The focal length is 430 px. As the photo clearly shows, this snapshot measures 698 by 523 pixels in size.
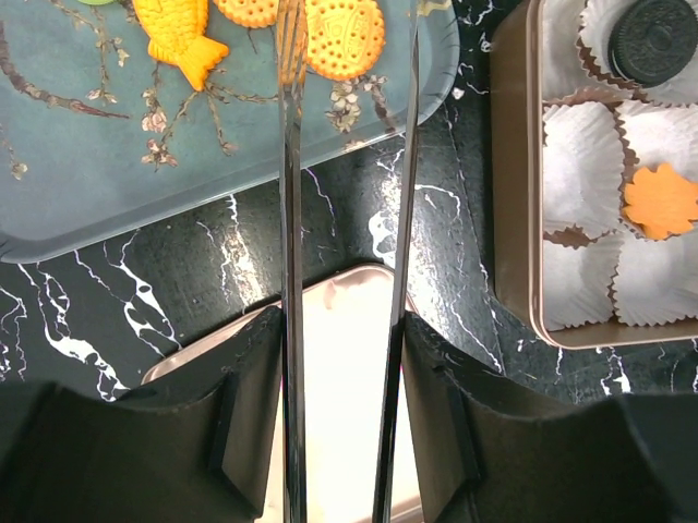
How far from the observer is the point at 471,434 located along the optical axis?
0.067 m

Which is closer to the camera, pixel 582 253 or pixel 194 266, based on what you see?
pixel 582 253

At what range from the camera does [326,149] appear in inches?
9.40

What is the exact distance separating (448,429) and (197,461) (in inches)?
1.79

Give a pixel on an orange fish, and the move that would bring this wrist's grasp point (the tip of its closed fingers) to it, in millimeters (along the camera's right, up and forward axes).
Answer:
(180,33), offset (-86, 140, 69)

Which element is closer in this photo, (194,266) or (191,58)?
(191,58)

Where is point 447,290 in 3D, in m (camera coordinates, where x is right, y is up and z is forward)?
(0.062, -0.016, 0.272)

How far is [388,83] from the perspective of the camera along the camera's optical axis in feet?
0.793

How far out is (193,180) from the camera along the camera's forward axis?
250 millimetres

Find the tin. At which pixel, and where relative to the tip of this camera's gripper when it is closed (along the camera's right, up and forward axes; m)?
(510, 163), offset (0.088, 0.074, 0.079)

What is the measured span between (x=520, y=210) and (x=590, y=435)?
198mm

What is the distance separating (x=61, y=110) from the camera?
240mm

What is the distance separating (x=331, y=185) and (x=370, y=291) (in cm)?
7.0

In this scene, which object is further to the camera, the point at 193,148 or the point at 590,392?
the point at 590,392

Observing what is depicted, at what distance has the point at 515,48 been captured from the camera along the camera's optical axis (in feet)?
0.685

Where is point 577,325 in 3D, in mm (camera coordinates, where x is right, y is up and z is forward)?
(134, -35, 250)

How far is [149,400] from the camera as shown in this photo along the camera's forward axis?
0.230 ft

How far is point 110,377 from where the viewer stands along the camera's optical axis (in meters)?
0.280

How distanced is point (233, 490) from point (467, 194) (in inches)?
8.61
